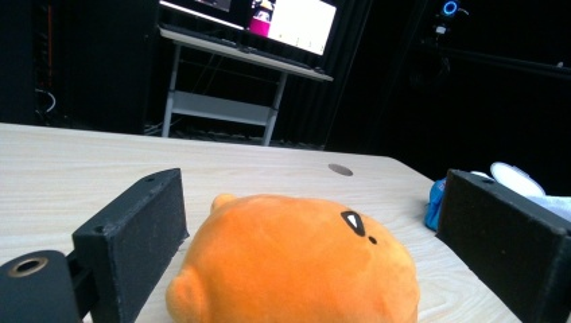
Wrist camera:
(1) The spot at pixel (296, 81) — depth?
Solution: Around 216.8 cm.
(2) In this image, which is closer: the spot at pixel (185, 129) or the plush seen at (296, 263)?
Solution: The plush seen at (296, 263).
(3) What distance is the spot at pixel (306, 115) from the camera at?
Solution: Around 228.2 cm.
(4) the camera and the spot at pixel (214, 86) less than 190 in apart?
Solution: Yes.
